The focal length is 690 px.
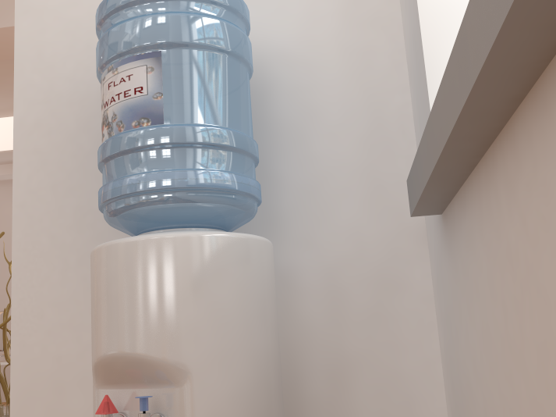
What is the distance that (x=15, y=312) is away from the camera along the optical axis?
1.85 m

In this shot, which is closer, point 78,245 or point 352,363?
point 352,363

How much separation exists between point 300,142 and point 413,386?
0.68 metres

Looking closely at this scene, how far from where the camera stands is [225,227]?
1.54 m

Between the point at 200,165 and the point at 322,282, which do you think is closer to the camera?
the point at 200,165

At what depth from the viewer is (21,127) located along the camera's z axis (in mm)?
1952

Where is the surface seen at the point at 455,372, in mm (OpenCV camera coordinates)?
(378, 350, 1502)

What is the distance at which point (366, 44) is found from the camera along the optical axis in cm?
189

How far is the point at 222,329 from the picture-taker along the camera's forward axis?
53.5 inches

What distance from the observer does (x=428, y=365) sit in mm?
1720

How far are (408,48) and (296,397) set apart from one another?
94 centimetres

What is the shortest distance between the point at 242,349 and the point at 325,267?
475 mm

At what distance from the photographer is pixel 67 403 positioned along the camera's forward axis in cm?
179

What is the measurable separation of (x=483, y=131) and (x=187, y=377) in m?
0.73

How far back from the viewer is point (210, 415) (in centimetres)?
131

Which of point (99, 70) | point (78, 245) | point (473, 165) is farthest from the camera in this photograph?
point (78, 245)

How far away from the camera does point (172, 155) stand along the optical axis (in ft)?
4.71

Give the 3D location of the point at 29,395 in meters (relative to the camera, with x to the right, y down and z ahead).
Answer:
(-0.66, 0.49, 1.80)

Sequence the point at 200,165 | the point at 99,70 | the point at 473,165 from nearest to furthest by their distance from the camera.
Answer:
the point at 473,165
the point at 200,165
the point at 99,70

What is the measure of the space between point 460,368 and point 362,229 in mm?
481

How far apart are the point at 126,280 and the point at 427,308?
777 mm

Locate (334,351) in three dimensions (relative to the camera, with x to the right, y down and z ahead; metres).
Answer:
(0.14, 0.36, 1.75)
